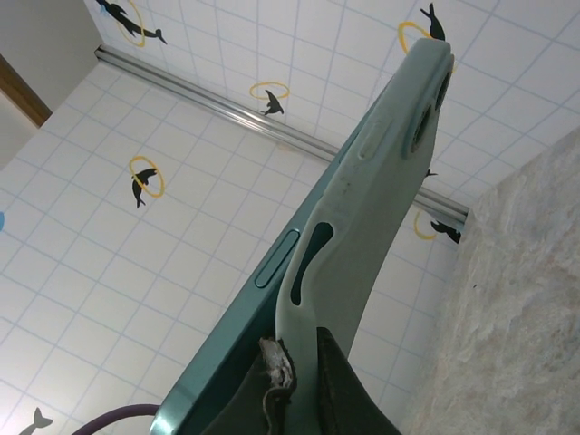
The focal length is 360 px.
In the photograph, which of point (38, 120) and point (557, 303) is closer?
point (557, 303)

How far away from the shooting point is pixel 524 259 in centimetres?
46.8

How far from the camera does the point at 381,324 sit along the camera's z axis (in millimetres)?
711

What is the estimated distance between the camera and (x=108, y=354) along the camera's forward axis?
2.145 ft

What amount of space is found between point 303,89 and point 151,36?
14.19 inches

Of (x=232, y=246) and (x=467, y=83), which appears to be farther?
(x=232, y=246)

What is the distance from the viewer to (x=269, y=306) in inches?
3.42

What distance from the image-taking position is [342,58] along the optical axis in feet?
1.941

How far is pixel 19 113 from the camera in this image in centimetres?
177.2

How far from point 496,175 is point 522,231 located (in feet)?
0.639

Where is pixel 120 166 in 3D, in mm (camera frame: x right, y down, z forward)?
(-382, -115, 782)

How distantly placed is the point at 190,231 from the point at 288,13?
45.2cm

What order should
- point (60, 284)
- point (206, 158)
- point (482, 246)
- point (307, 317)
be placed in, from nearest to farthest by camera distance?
point (307, 317) < point (482, 246) < point (60, 284) < point (206, 158)

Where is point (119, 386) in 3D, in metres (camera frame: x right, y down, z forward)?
(-0.317, 0.306, 0.638)

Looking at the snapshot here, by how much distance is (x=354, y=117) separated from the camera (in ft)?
2.300

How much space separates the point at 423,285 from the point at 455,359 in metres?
0.239

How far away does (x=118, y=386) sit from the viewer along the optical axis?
0.638m

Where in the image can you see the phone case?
[362, 227]
